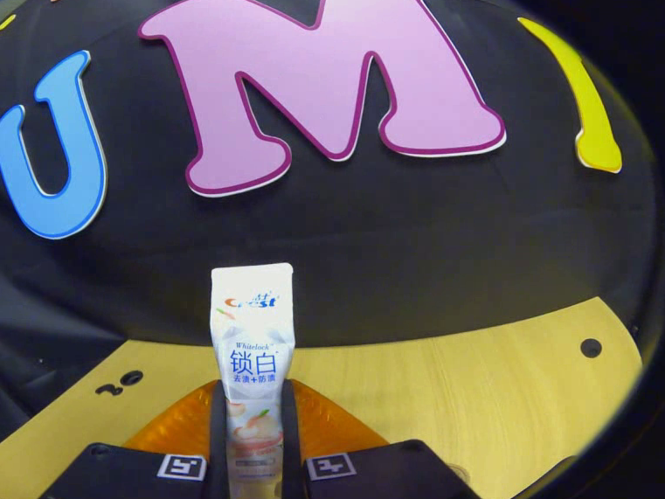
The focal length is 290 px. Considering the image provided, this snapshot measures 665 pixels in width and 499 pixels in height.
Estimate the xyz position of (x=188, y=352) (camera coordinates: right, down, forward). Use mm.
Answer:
(-281, 241, 480)

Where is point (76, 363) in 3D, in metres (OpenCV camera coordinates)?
(-0.634, 0.344, 0.441)

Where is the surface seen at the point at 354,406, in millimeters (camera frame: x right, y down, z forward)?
(48, 248, 345)

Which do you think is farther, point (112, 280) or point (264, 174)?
point (112, 280)

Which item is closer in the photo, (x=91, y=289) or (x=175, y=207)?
(x=175, y=207)

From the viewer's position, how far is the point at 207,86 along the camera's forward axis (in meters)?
0.23

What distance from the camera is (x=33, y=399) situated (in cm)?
30.6

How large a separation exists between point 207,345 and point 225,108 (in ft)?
1.58

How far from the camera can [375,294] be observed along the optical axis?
394 millimetres

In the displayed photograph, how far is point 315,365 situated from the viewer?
440 millimetres

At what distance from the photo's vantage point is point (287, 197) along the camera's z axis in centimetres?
30.7

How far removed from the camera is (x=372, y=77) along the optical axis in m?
0.24

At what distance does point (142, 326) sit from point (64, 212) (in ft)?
1.02

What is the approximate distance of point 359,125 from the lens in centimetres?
26.5

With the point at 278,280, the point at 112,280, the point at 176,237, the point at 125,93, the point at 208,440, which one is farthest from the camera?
the point at 112,280

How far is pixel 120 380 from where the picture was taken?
0.38 meters

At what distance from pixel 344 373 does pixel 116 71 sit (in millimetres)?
591

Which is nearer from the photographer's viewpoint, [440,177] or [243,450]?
[243,450]

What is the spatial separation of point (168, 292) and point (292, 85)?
0.39 metres

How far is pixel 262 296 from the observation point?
0.397ft

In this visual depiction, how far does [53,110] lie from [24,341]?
0.68 m

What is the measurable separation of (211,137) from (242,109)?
0.158ft

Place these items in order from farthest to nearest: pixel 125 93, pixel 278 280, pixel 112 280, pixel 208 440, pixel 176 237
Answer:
pixel 112 280
pixel 176 237
pixel 125 93
pixel 278 280
pixel 208 440
